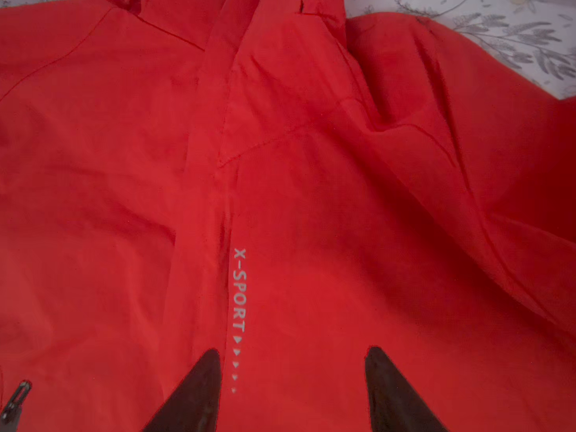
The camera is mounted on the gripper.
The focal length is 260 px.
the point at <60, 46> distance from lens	9.7 inches
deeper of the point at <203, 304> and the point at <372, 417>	The point at <203, 304>
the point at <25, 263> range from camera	8.4 inches
